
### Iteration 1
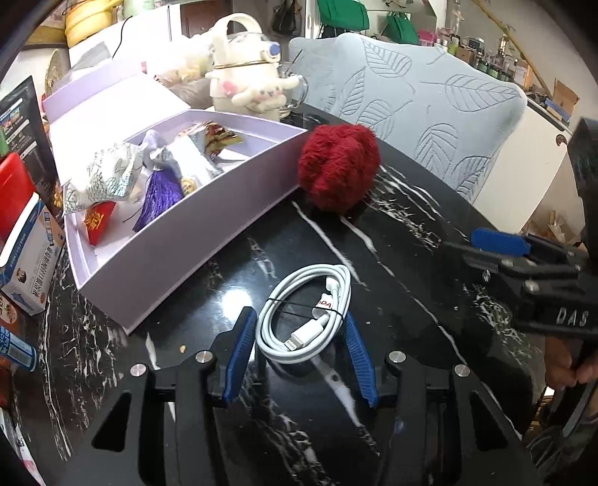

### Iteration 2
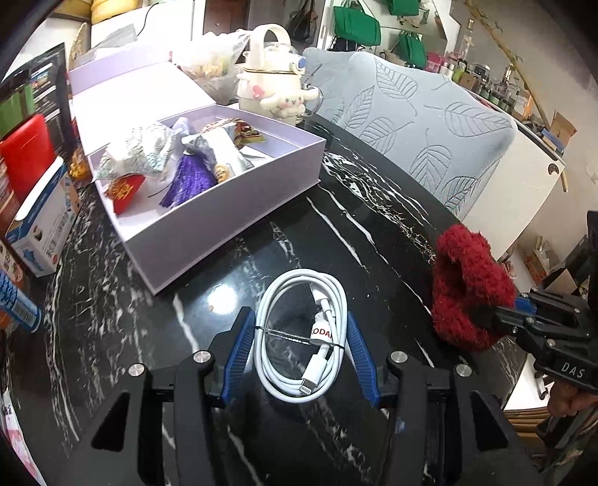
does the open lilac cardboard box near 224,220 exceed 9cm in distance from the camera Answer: Yes.
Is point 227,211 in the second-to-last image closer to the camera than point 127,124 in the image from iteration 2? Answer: Yes.
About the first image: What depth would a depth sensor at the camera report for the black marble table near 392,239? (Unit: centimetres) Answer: About 18.7cm.
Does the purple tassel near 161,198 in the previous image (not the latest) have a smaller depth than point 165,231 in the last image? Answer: No.
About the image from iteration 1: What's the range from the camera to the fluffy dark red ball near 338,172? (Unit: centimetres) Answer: About 15.8cm.
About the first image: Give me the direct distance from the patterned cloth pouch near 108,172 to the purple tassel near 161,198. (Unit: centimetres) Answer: About 6.7cm.
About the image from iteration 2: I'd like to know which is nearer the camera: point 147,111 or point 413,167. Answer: Point 147,111.
